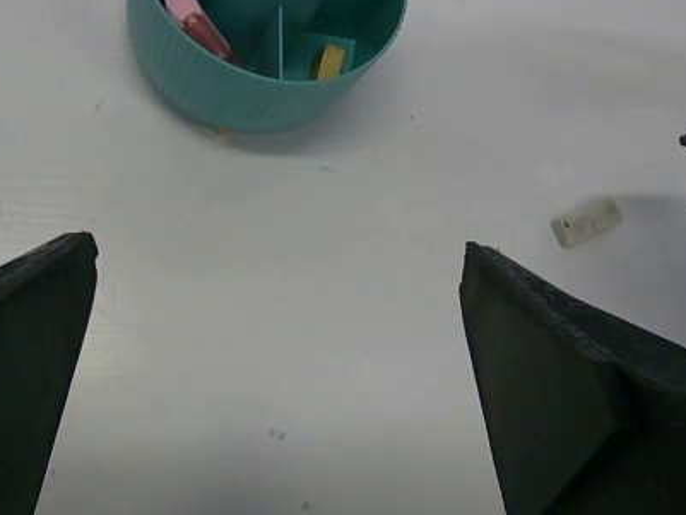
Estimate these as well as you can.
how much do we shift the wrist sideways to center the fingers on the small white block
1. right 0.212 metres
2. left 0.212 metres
1
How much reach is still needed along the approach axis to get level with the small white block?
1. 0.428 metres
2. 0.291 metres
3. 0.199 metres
3
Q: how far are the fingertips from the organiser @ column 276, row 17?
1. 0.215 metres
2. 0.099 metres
1
